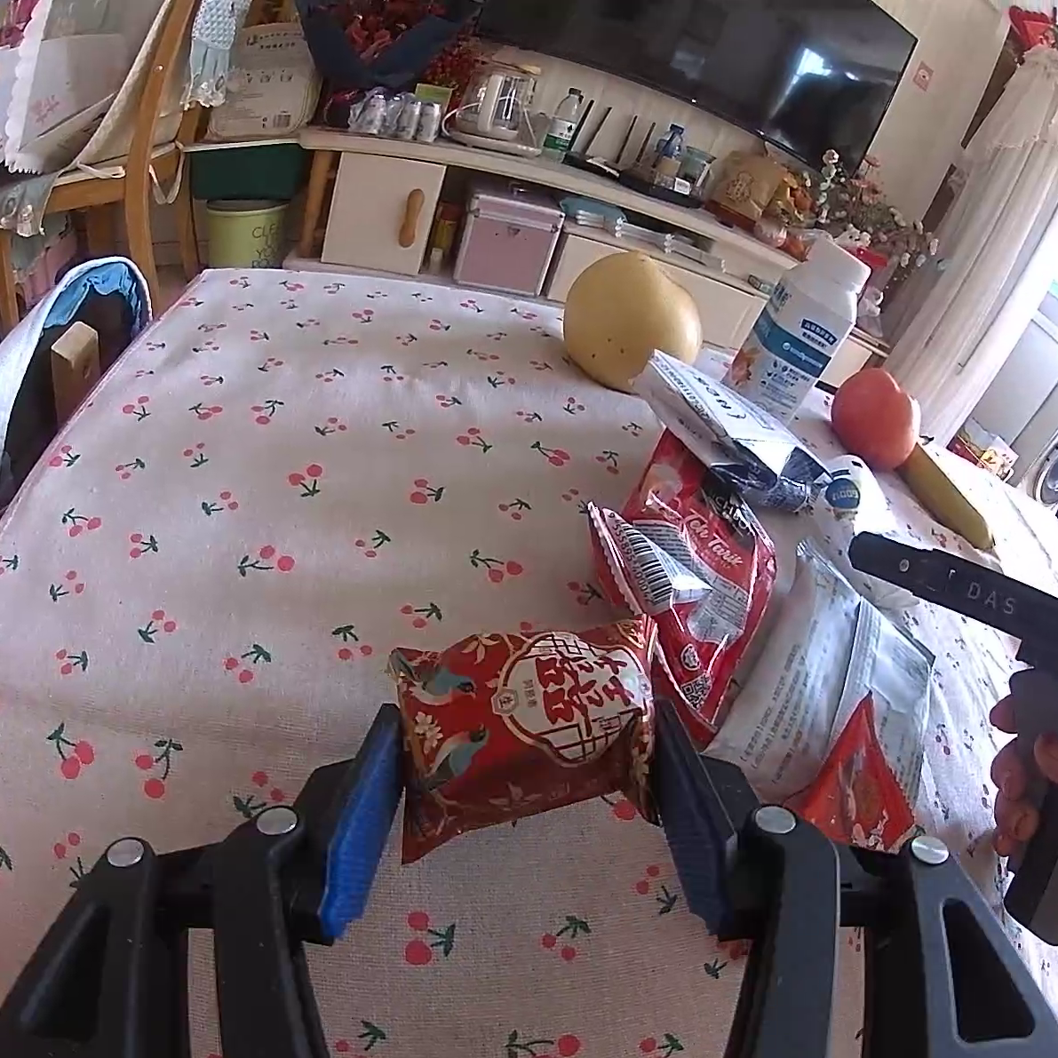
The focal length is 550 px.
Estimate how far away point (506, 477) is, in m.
0.220
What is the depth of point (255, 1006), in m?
0.040
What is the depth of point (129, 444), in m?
0.174
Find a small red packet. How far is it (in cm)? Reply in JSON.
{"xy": [857, 805], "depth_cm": 12.6}
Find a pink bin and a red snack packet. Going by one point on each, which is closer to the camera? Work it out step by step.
Pink bin: at (513, 232), depth: about 104.5 cm
Red snack packet: at (517, 725), depth: about 10.4 cm
Comparison: 10.4 < 104.5
Closer: red snack packet
